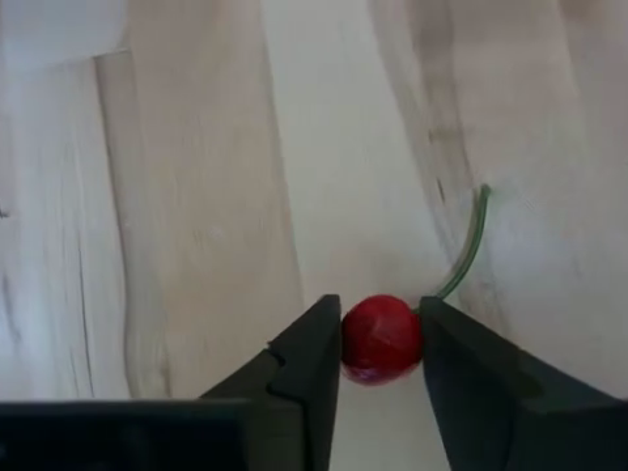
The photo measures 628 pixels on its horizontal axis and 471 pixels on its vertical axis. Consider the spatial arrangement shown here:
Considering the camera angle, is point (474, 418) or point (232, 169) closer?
point (474, 418)

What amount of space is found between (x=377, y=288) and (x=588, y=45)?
9.5cm

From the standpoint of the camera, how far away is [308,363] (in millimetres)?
70

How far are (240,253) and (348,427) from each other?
0.060 metres

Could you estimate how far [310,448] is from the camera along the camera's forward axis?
0.214 feet

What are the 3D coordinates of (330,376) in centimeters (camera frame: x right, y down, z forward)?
(0.3, 2.7, 8.2)

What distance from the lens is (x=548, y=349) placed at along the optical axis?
4.47 inches

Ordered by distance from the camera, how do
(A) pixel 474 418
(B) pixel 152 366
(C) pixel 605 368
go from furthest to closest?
(B) pixel 152 366 → (C) pixel 605 368 → (A) pixel 474 418

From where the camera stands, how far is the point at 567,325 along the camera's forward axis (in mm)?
113

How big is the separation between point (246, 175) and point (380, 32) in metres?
0.060

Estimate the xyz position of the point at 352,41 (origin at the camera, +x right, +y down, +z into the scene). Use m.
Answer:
(0.012, -0.060, 0.130)

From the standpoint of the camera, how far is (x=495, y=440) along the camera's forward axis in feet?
0.201

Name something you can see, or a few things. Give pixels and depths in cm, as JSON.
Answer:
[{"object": "small red cherry", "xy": [378, 338], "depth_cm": 10.2}, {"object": "green stem", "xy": [475, 246], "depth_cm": 11.9}]

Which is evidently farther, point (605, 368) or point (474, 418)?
point (605, 368)

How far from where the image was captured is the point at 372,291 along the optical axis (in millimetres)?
123

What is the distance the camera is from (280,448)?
0.047 m

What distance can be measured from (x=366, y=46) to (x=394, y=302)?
0.258 ft

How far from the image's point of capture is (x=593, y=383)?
0.111m
